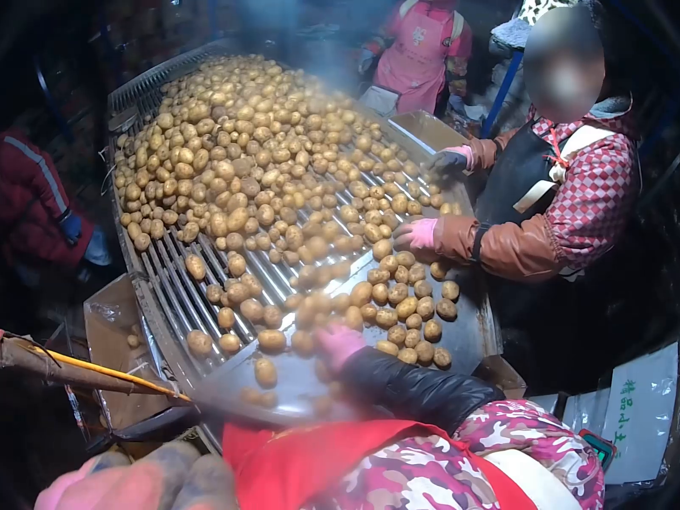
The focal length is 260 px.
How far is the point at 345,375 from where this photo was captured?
1.622 feet

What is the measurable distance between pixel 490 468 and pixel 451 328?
0.53 m

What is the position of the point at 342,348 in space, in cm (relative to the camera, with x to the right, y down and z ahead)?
(0.5, 18.6, 50.3)

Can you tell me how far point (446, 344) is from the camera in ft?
2.01

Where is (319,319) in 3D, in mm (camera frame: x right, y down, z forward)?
(-47, 145, 584)

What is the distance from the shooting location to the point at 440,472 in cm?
13.8

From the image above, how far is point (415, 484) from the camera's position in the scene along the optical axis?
0.13 metres

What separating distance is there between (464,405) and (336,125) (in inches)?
36.04

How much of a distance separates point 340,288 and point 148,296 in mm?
513

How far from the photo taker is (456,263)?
704mm

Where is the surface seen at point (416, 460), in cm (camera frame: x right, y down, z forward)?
(6.3, 17.0, 16.1)

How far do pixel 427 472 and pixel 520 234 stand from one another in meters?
0.43

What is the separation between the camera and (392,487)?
13.6cm

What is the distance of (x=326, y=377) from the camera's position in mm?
540

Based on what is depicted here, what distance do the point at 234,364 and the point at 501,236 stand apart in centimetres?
65.2

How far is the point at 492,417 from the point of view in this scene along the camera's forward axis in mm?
215

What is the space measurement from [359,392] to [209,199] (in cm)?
64.2

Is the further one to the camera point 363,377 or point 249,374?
point 249,374

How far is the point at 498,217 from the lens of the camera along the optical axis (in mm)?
557
